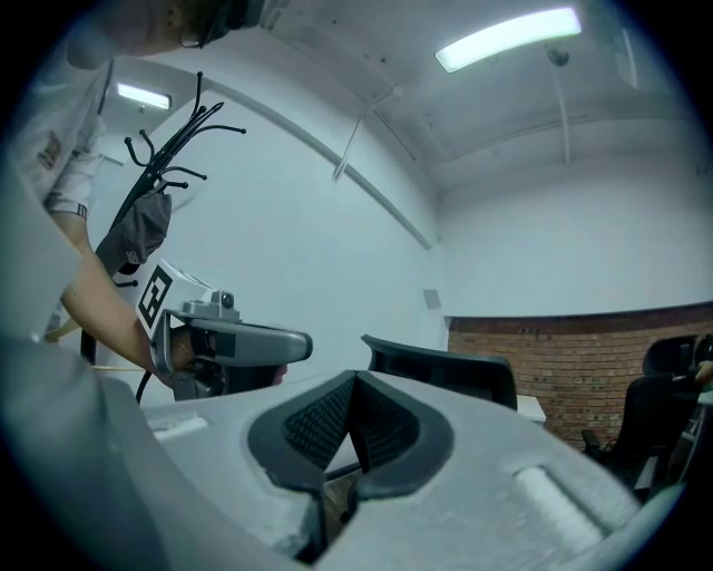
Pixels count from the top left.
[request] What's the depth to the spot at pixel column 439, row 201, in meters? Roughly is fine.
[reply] Around 2.16 m.
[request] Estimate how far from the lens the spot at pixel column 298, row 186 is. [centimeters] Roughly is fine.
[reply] Depth: 89 cm.
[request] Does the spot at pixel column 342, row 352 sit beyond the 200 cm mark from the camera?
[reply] No
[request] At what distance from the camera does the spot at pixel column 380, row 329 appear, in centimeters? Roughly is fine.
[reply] 126 cm, roughly.
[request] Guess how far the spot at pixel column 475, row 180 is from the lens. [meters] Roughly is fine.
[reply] Depth: 1.80 m.
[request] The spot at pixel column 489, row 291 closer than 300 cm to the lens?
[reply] Yes
